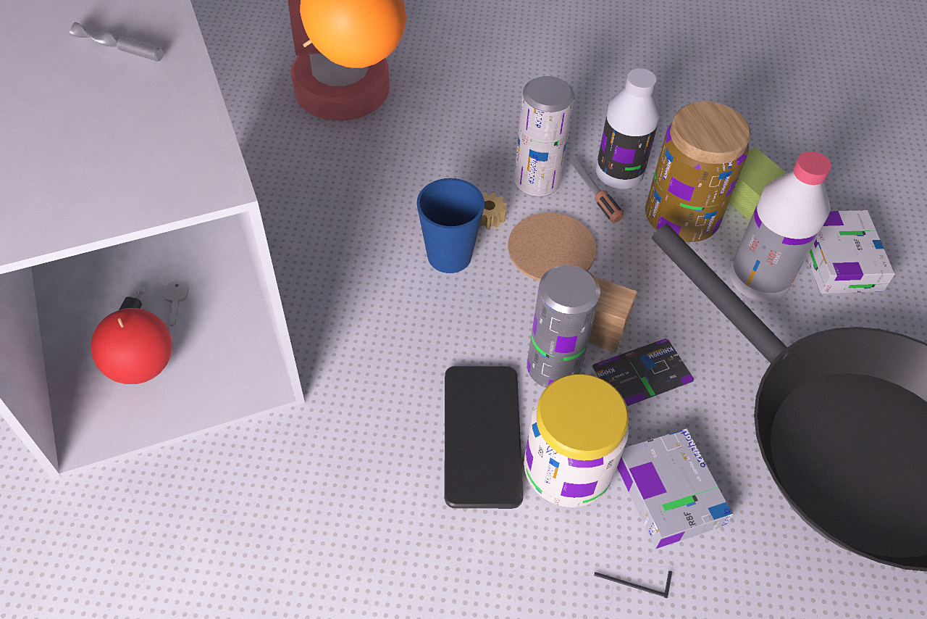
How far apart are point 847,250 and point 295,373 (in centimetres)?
57.9

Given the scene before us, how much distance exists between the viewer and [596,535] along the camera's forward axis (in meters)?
0.788

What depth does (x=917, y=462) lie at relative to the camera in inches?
32.80

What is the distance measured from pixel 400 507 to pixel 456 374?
0.142 meters

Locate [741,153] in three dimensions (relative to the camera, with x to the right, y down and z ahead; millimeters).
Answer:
(274, -154, 890)

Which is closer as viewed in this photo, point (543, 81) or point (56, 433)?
point (56, 433)

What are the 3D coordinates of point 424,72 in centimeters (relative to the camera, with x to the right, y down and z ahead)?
(-4.9, -29.7, 113.6)

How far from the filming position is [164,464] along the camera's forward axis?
2.679ft

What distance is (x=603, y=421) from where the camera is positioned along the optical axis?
2.411ft

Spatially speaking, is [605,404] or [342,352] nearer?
[605,404]

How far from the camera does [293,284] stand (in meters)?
0.938

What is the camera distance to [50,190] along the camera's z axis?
0.629 m

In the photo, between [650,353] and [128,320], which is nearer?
[128,320]

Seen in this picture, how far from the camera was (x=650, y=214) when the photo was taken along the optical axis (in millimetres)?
985

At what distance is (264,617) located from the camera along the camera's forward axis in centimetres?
74.0

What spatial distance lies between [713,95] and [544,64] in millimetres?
215

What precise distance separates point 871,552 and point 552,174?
0.486 metres
